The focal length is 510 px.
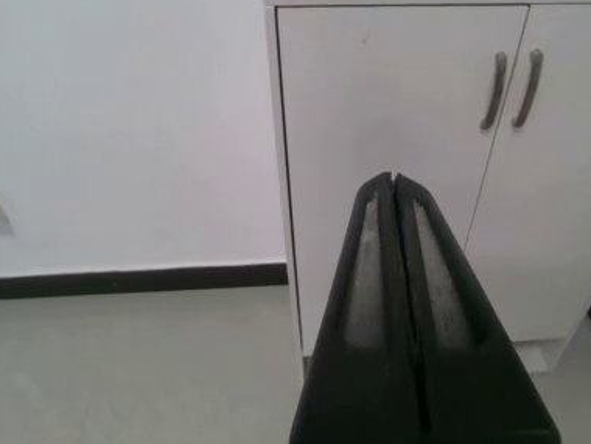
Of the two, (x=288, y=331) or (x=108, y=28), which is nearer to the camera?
(x=108, y=28)

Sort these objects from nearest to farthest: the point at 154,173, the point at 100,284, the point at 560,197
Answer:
the point at 560,197 → the point at 154,173 → the point at 100,284

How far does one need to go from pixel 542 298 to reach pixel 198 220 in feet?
2.020

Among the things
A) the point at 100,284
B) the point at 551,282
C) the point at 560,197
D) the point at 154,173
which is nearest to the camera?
the point at 560,197

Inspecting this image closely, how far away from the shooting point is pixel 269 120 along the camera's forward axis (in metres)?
0.820

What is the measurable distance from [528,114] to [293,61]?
248mm

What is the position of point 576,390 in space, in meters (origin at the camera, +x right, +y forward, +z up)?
(0.532, 0.917, -0.320)

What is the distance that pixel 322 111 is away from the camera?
1.633 ft

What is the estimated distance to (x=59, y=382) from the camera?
99.3 centimetres

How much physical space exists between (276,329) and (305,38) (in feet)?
2.316

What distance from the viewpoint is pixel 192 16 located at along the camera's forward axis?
27.64 inches

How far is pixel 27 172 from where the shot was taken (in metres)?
0.889

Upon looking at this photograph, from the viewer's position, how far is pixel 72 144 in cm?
85.1

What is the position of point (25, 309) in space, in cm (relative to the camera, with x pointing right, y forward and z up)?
(-54.3, 110.2, -17.7)

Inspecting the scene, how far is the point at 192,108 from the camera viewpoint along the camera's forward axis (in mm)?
804

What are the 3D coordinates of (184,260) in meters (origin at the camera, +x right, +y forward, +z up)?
(-0.220, 1.060, -0.078)

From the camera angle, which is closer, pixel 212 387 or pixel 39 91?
pixel 39 91

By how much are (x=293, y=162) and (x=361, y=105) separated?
9.6 cm

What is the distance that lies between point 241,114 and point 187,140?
10.3 centimetres

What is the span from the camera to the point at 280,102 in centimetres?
48.1

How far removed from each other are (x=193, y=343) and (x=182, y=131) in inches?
16.82

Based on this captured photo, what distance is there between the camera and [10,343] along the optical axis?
1.052 meters
